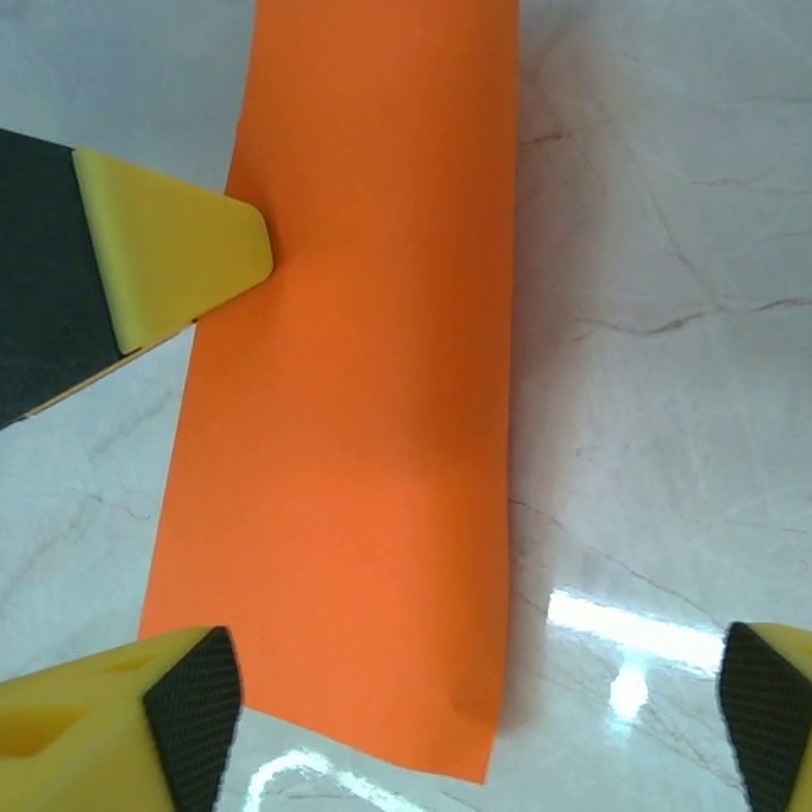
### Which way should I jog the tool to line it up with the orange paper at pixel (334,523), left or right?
left

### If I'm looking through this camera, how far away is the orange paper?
15.9 centimeters

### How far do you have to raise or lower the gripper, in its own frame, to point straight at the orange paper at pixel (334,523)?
down: 2.3 centimeters

